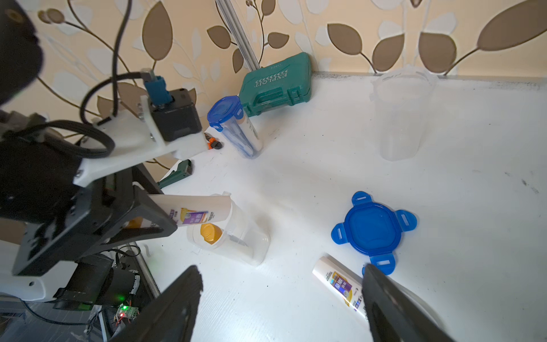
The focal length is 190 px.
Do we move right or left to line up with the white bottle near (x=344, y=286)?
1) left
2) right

2)

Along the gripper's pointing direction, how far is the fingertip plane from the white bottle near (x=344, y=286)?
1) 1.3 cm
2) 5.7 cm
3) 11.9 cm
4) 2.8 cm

3)

